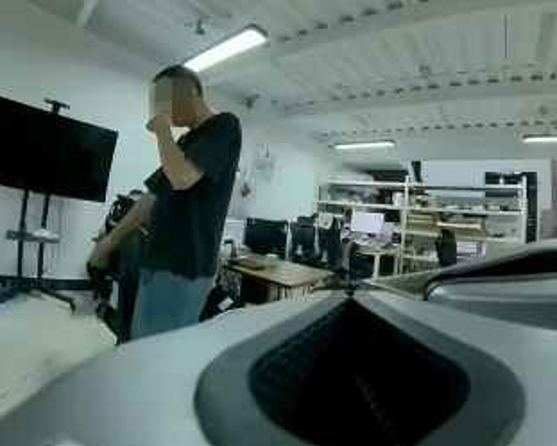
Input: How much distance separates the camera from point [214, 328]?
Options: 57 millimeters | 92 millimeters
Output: 92 millimeters
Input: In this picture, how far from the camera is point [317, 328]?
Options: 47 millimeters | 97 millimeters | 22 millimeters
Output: 97 millimeters
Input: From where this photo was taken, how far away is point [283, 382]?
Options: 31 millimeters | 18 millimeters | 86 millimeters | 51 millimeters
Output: 86 millimeters
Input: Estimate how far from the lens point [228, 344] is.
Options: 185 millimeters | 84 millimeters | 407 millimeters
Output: 84 millimeters
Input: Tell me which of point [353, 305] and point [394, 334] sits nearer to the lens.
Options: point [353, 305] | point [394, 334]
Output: point [394, 334]
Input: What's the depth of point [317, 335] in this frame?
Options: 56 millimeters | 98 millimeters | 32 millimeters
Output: 98 millimeters
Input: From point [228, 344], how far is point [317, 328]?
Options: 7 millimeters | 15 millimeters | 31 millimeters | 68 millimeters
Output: 31 millimeters
